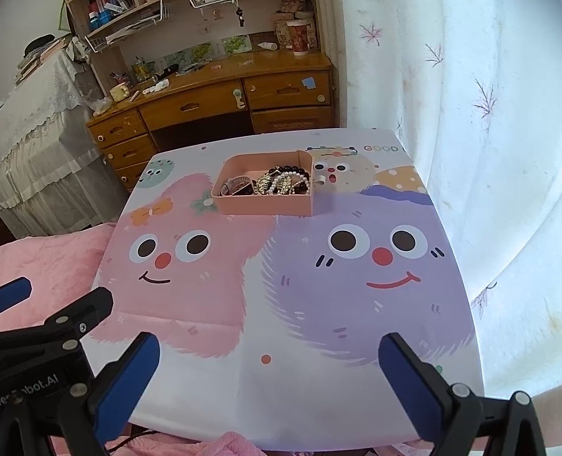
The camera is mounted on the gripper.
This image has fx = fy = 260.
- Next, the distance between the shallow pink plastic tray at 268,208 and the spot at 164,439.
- 400 mm.
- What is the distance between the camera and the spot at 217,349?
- 317 mm.
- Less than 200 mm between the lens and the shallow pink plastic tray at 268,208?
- No.
